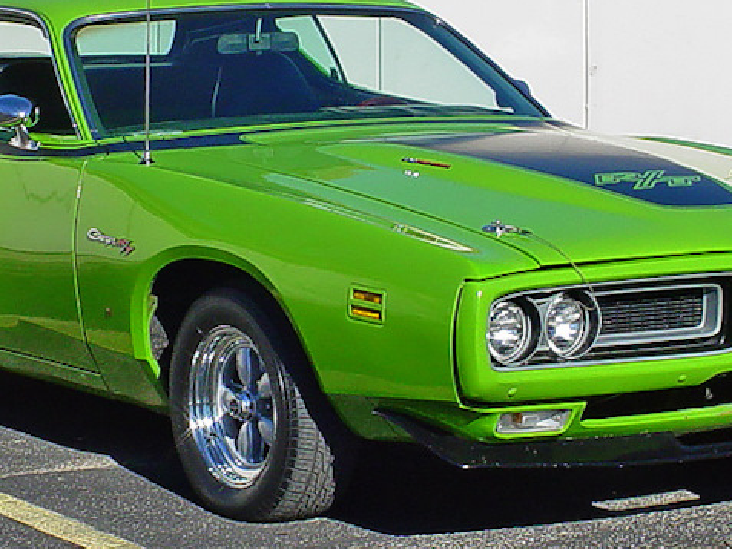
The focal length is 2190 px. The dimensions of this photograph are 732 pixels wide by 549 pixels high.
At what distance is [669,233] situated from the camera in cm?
546

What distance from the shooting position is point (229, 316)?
5825 mm

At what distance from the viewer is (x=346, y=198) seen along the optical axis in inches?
224

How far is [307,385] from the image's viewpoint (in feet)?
18.6

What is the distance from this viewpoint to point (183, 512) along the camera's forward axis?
19.9ft

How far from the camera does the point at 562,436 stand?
5.39 meters

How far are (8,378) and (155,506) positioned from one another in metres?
2.42

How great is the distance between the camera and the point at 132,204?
20.0 feet

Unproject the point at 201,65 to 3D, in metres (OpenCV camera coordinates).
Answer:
(-0.51, -0.65, 6.78)

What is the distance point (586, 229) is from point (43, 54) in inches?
87.5

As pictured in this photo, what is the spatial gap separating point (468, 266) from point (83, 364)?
65.8 inches

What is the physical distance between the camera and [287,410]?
18.6 feet

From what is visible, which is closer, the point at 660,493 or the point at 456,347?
the point at 456,347

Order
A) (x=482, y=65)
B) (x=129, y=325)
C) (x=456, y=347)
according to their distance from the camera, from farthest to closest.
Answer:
(x=482, y=65) → (x=129, y=325) → (x=456, y=347)

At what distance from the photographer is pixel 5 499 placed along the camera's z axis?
247 inches

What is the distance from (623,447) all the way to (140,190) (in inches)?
62.2

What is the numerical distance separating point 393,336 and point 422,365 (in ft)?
0.38

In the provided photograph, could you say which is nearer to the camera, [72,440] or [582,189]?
[582,189]

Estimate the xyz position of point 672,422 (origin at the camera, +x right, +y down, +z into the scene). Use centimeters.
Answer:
(76, 37, 545)

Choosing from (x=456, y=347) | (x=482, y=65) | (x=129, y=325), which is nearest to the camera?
(x=456, y=347)

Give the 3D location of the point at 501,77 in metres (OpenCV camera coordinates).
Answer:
(0.45, -0.66, 7.38)

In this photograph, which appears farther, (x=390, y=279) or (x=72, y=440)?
(x=72, y=440)

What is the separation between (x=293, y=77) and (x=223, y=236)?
1.24 metres
